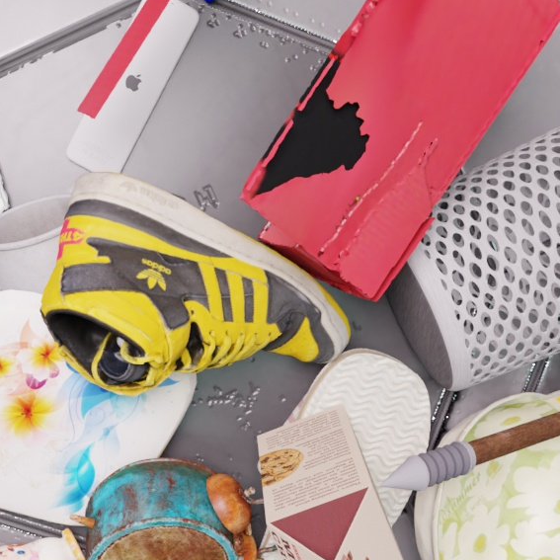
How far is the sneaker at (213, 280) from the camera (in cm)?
62.5
